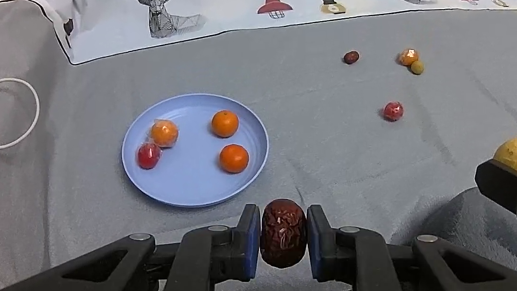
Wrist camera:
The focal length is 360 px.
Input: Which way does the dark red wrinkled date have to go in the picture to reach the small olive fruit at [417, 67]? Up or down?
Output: Up.
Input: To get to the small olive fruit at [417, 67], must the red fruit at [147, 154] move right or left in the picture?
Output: Right.
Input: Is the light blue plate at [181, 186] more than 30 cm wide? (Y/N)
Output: N.
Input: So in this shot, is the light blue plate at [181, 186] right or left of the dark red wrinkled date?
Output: Left.
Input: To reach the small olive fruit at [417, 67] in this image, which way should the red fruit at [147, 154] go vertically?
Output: Up.
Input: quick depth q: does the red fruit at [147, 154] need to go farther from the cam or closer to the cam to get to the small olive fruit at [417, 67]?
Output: Farther.
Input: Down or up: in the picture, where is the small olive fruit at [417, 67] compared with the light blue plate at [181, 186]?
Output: Up.
